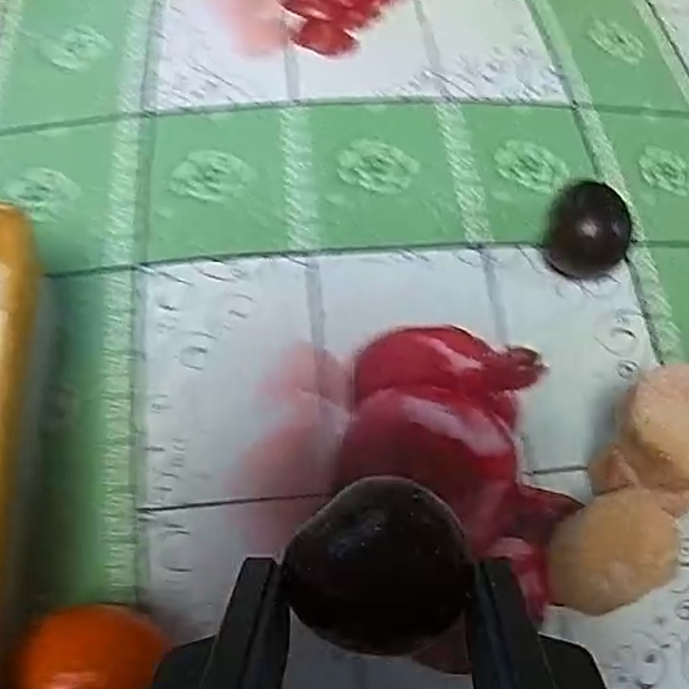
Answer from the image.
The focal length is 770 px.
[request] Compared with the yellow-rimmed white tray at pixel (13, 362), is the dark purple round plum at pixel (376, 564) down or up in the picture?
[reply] Down.
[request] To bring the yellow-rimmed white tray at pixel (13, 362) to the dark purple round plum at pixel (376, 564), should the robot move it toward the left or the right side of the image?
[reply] Right.
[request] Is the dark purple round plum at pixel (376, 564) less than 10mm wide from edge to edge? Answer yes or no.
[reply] No.
